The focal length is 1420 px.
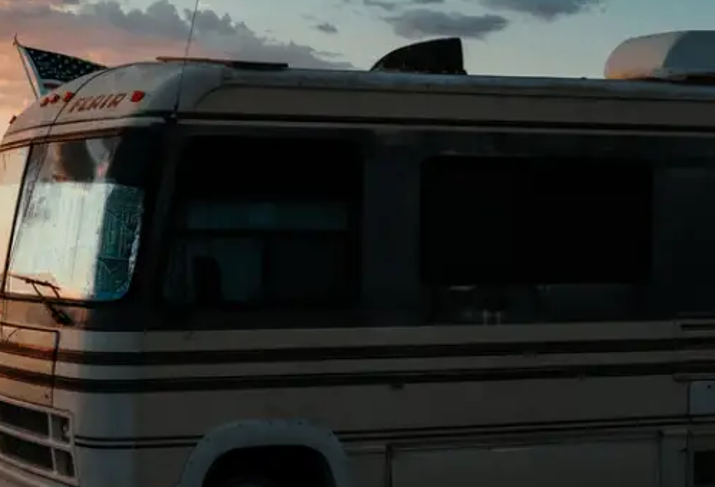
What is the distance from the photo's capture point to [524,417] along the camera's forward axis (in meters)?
7.81

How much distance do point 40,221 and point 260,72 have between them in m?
1.48

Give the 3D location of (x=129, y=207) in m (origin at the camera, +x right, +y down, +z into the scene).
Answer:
(-1.15, -0.18, 7.23)

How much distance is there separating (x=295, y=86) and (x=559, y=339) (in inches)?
79.7

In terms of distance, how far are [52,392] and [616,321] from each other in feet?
10.2

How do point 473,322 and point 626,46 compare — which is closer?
point 473,322

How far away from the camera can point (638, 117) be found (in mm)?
8138

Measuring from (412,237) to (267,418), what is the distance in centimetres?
126

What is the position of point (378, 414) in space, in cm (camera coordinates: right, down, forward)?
(11, 91, 753)

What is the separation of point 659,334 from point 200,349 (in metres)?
2.65

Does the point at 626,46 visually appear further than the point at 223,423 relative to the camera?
Yes

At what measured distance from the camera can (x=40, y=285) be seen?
7527 millimetres

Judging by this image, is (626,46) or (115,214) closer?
(115,214)

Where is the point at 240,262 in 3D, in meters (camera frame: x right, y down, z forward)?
(-0.61, 0.10, 7.41)

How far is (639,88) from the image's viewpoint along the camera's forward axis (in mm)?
8163

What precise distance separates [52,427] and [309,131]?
204 cm

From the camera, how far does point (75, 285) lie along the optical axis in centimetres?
732

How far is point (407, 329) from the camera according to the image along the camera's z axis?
7596mm

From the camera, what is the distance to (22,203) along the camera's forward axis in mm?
8005

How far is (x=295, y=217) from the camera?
24.7 feet

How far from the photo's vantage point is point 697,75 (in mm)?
8628
